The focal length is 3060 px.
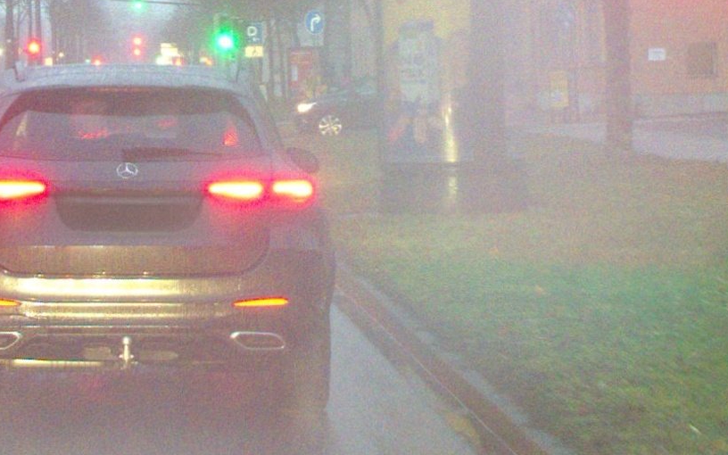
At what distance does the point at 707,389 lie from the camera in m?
13.5

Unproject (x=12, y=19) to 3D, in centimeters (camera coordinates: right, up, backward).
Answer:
(-148, 87, -1282)

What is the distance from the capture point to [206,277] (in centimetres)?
1290

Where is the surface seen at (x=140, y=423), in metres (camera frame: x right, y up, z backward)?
(-0.94, -0.82, -12.88)

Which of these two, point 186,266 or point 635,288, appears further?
point 635,288

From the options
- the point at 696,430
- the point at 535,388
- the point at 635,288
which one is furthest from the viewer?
the point at 635,288

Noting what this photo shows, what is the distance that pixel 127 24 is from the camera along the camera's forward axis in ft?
42.3

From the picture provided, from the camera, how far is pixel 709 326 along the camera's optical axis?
53.9 ft

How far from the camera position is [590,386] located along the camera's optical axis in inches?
547

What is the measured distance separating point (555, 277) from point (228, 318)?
25.9 feet

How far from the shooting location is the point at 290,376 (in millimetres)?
12903

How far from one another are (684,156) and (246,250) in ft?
83.3

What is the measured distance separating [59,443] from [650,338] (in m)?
4.30

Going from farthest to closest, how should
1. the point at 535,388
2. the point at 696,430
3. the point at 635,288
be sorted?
the point at 635,288, the point at 535,388, the point at 696,430

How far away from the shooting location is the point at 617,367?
48.1 feet

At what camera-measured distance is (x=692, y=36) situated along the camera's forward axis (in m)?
77.2

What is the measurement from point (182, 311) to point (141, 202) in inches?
19.8

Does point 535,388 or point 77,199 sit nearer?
point 77,199

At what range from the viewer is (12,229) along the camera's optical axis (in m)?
12.9

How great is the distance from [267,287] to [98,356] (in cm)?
77

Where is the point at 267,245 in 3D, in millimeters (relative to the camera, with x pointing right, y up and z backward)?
(-410, -76, -12987)

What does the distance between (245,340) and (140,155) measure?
0.90 m
